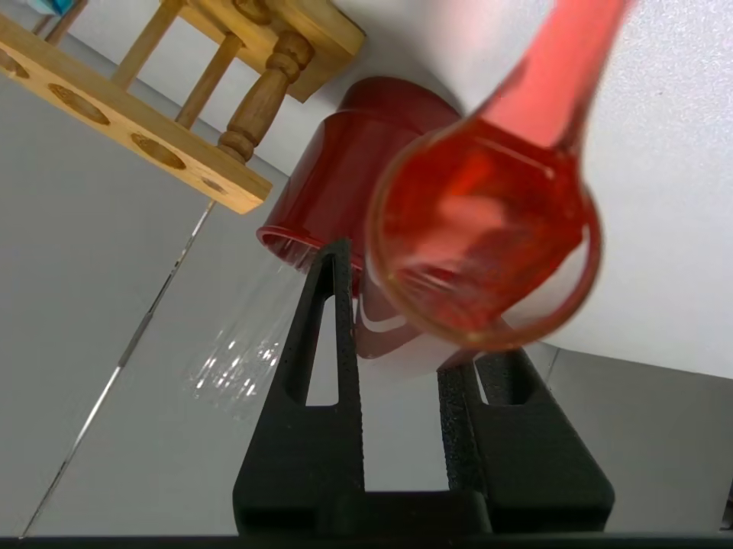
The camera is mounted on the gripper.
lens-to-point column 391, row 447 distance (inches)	19.0
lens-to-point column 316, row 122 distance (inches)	11.8
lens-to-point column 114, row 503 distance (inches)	14.4
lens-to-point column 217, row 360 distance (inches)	15.7
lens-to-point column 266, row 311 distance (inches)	16.4
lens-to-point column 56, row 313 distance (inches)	13.5
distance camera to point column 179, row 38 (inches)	11.0
